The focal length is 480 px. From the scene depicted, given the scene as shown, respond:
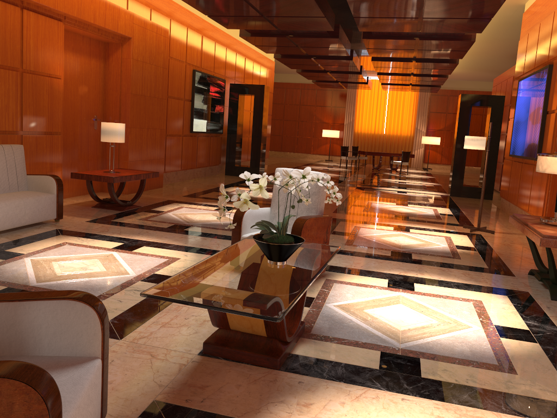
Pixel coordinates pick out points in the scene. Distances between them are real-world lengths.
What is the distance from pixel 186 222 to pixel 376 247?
2545 millimetres

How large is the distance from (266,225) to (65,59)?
5900mm

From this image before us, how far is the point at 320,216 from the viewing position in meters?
4.31

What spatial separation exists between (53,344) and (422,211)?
800 centimetres

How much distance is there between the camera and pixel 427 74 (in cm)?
1499

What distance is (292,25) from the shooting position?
8.98 metres

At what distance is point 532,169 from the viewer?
307 inches

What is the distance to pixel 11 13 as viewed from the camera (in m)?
5.96

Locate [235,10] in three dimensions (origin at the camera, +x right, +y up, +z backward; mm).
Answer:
(-728, 3022, -8113)

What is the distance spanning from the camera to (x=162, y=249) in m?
5.08

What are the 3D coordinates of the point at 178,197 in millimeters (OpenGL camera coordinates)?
(-1823, -138, -8756)

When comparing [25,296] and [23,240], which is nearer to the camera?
[25,296]

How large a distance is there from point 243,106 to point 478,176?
1137 centimetres

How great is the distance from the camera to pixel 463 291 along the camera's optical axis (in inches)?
171

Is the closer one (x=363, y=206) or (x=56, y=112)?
(x=56, y=112)

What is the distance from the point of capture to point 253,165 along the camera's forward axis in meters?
13.1

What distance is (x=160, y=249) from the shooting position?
507 cm

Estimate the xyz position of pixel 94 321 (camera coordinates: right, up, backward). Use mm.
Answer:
(-748, -538, -1963)

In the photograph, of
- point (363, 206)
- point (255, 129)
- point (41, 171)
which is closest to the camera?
point (41, 171)

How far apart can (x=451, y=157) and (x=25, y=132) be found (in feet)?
65.6

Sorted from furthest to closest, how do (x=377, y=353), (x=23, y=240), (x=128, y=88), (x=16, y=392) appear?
1. (x=128, y=88)
2. (x=23, y=240)
3. (x=377, y=353)
4. (x=16, y=392)

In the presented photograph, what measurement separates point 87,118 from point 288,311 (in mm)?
6995

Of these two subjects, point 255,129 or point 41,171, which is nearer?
point 41,171
